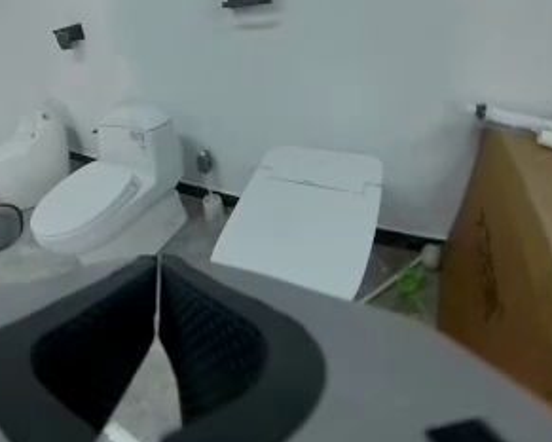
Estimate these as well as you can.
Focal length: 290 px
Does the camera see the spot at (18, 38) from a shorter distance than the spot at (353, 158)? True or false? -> false
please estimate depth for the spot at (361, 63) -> 89.1 cm
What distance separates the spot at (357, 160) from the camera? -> 100.6 cm
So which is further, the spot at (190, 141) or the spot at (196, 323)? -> the spot at (190, 141)
